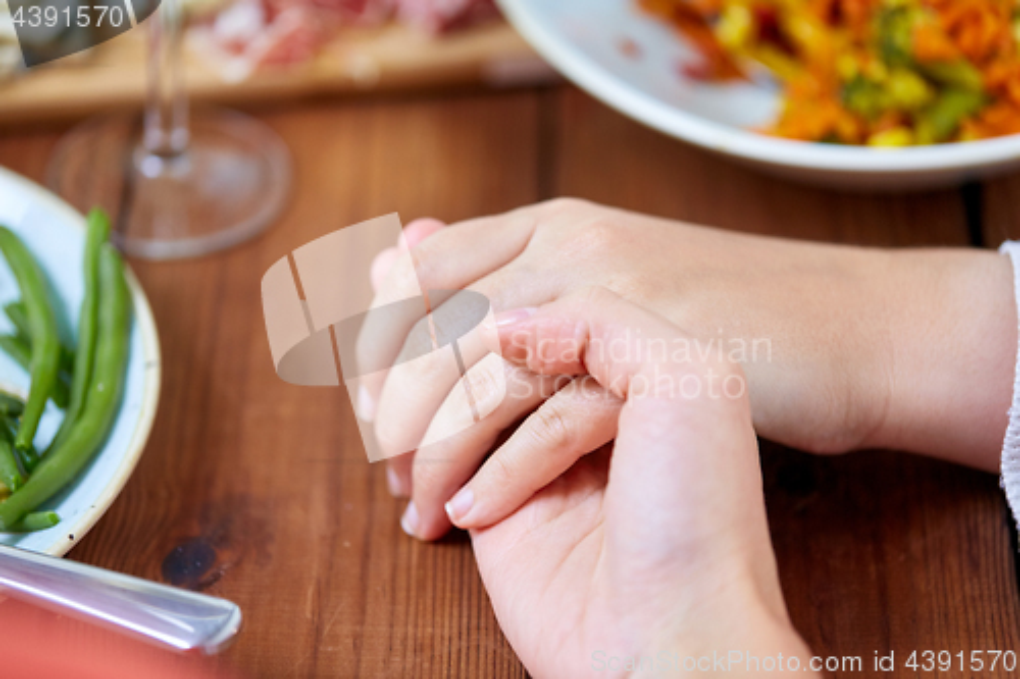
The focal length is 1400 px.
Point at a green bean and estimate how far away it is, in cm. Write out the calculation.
Position in the image: (86, 323)
Endpoints: (62, 441), (100, 211)
Apparent span = sqrt((100 - 62)^2 + (441 - 211)^2) = 233 px
Physical span: about 6.2 cm
Distance = focal length * physical span / apparent span = 1400 * 6.2 / 233 = 37.3 cm
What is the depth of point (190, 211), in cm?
44.8
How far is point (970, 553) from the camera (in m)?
0.362
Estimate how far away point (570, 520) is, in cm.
33.6
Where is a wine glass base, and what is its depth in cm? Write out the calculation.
Position in the image: (176, 184)
Endpoints: (47, 178), (288, 186)
Apparent span = sqrt((288 - 47)^2 + (186 - 178)^2) = 241 px
Physical span: about 7.9 cm
Distance = focal length * physical span / apparent span = 1400 * 7.9 / 241 = 45.9 cm
